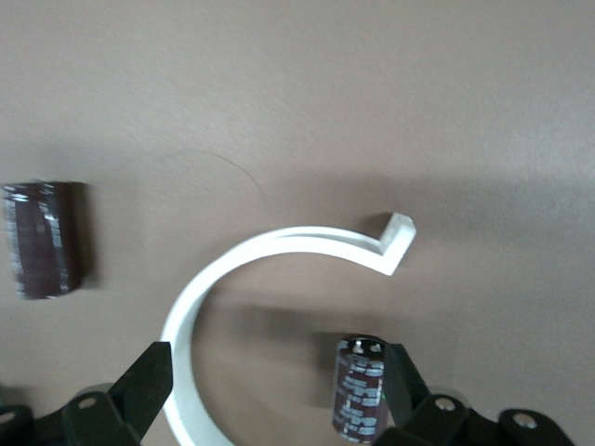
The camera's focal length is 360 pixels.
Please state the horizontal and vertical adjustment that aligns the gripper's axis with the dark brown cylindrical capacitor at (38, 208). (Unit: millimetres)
127 millimeters to the left; 70 millimeters up
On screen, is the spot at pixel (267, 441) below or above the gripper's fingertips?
below
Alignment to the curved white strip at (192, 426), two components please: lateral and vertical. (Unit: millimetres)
51 millimeters to the left; 55 millimeters down
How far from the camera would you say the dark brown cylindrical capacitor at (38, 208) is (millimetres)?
187 millimeters
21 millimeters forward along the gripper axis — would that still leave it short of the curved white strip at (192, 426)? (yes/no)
yes
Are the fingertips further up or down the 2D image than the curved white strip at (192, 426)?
up
